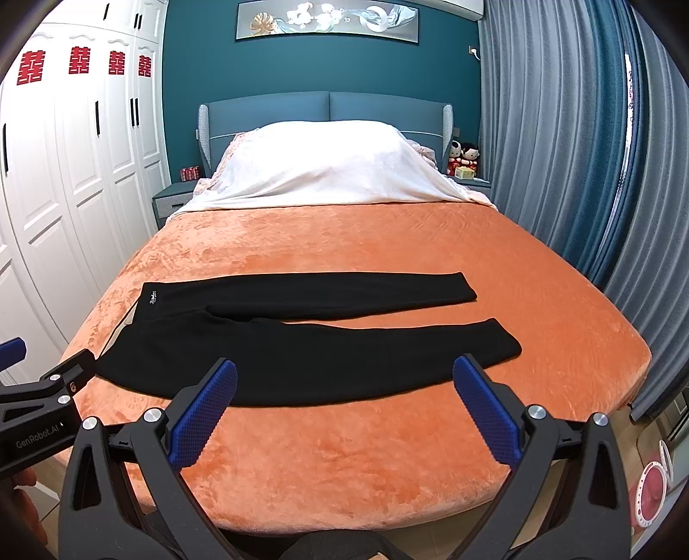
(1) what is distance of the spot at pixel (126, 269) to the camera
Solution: 0.710m.
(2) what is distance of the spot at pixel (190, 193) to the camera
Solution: 1.655m.
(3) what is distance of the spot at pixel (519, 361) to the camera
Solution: 0.447m.
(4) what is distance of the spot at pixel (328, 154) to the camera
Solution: 1.180m.
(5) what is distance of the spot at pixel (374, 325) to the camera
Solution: 0.550m.
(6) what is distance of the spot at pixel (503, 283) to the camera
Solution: 0.684m.
